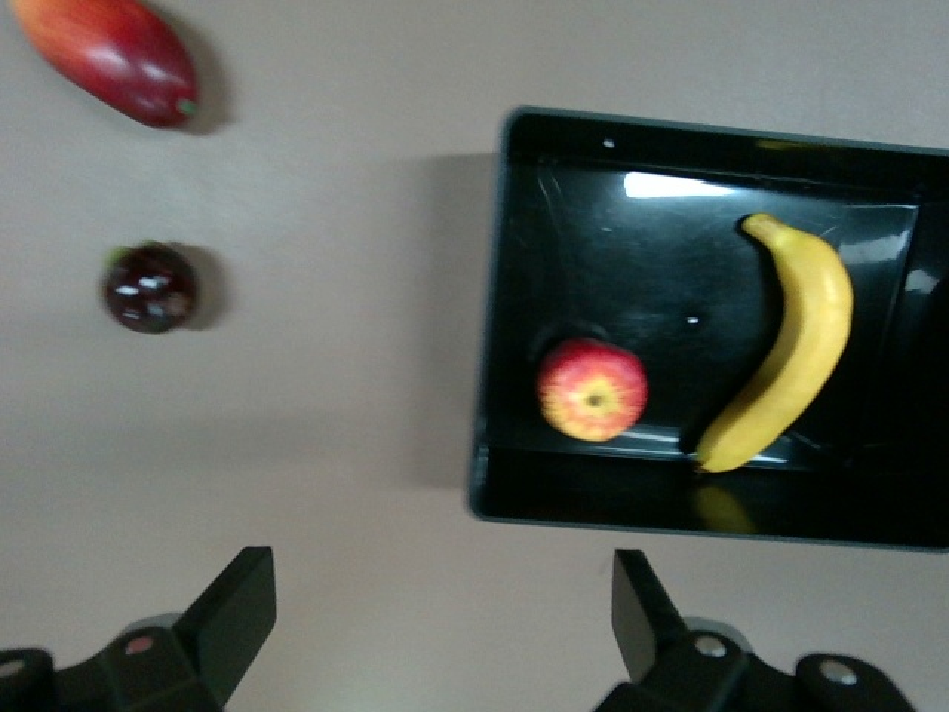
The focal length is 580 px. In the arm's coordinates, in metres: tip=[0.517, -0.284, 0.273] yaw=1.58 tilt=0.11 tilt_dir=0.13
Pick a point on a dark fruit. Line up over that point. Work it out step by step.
Dark fruit: pixel (147, 287)
Going straight down, the gripper lands at: (460, 371)
Gap right in the image: about -0.201 m
Gap up in the image: about 0.073 m
Image right, in the arm's axes = (cos(yaw), sin(yaw)) = (cos(1.58), sin(1.58)) = (-0.009, 1.000)
Image up, in the arm's axes = (-sin(yaw), cos(yaw)) = (-1.000, -0.009)
Move = gap right * image right + gap up * image up = -0.201 * (-0.009, 1.000) + 0.073 * (-1.000, -0.009) = (-0.071, -0.202) m
Goal = tip + move = (0.517, -0.284) + (-0.071, -0.202) = (0.446, -0.486) m
Distance to move = sqrt((-0.071)^2 + (-0.202)^2) = 0.214 m
Lined up before moving (within 0.02 m)? 0.214 >= 0.02, so no
